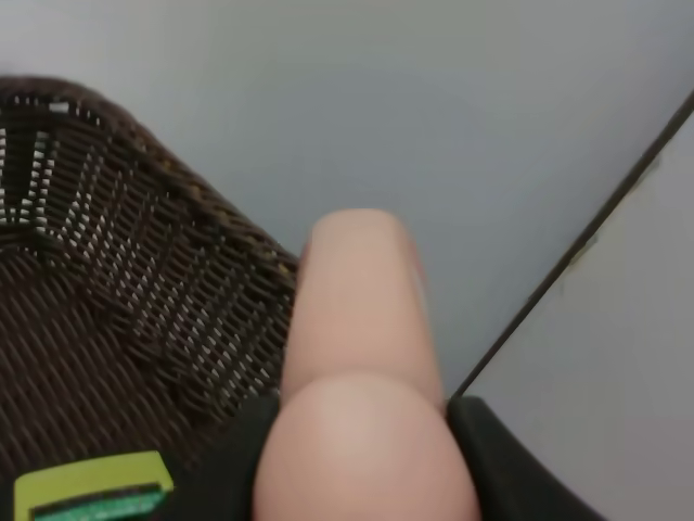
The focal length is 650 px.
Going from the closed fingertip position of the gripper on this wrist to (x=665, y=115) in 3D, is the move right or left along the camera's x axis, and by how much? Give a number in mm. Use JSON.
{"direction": "right", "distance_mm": 96}

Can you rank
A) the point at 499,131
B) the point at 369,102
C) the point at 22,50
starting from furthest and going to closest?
the point at 22,50
the point at 369,102
the point at 499,131

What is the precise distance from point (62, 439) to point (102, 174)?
0.131m

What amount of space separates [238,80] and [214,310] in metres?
0.115

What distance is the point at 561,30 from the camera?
0.220 metres

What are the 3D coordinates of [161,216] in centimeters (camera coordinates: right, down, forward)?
(-9.0, -2.4, 31.9)

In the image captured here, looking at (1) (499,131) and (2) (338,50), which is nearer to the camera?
(1) (499,131)

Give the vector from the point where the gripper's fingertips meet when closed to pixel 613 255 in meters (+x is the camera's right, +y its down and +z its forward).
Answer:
(0.090, -0.034, 0.113)

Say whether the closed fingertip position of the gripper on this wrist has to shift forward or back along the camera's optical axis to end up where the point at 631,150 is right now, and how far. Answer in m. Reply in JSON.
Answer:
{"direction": "forward", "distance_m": 0.100}

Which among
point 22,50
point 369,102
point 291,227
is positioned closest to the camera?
point 369,102

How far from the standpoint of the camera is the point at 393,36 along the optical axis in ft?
0.861

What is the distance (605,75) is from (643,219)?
49mm

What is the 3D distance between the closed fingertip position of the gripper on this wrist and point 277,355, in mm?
184

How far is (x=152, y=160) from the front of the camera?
0.316m

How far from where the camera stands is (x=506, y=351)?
0.278m

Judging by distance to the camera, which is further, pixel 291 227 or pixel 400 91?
pixel 291 227

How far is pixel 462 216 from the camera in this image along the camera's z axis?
0.271 m

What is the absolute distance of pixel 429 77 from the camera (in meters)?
0.258

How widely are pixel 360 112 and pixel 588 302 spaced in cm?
12.3

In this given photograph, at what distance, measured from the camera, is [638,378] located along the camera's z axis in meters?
0.241

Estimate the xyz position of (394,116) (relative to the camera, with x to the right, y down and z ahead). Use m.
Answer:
(0.020, -0.062, 0.275)

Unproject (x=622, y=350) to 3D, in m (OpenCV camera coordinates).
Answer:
(0.102, 0.031, 0.242)

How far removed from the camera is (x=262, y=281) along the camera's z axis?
0.292 meters

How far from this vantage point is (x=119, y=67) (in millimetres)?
388

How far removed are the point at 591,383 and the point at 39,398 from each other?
0.241 m

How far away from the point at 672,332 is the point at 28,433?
0.264 m
